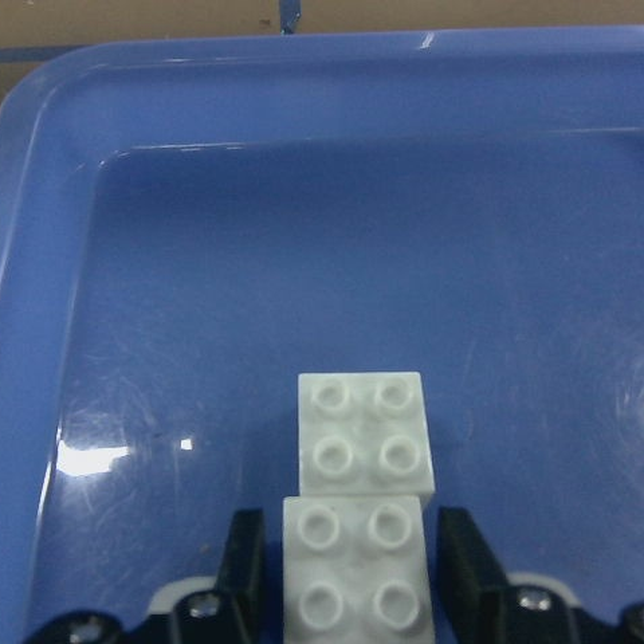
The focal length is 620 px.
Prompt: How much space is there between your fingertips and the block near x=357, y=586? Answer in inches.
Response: 1.0 inches.

